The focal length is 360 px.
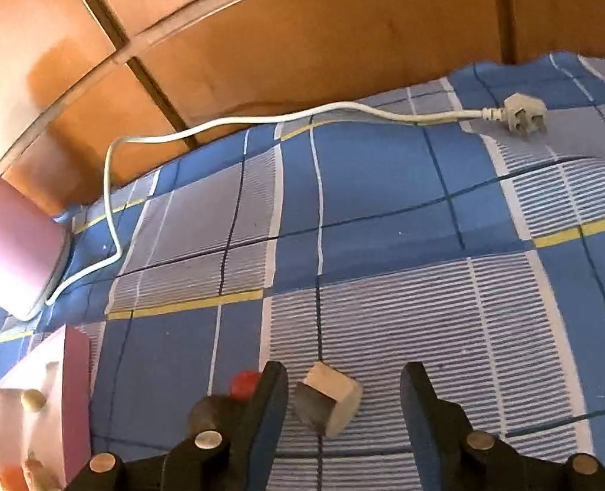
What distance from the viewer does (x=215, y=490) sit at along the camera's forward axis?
61 mm

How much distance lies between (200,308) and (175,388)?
6.3cm

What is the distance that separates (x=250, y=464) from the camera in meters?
0.069

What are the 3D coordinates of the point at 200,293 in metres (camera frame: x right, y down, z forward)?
(-0.078, 0.035, 0.267)

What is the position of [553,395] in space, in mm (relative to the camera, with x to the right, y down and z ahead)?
(119, 71, 132)

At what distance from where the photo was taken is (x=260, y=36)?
32.0cm

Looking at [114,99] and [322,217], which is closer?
[322,217]

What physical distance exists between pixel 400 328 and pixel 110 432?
0.737 ft

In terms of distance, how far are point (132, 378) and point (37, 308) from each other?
248 mm

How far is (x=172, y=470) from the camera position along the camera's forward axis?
63 millimetres

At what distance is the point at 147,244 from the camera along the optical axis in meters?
0.338

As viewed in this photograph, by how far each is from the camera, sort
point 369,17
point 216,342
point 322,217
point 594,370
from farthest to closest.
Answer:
point 369,17 → point 322,217 → point 216,342 → point 594,370

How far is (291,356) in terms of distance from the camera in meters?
0.207

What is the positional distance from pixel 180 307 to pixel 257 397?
0.191 meters

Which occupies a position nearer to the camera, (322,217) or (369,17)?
(322,217)

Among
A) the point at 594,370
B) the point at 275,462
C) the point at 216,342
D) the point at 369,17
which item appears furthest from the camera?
the point at 369,17

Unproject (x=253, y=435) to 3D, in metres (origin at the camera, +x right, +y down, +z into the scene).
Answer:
(-0.013, 0.045, 0.078)

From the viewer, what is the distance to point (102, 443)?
8.51 inches

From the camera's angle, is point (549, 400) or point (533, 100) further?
point (533, 100)

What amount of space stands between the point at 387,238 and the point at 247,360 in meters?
0.119

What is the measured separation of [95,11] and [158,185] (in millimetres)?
226

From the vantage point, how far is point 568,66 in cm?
26.6

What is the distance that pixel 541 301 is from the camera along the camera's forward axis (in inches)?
6.39
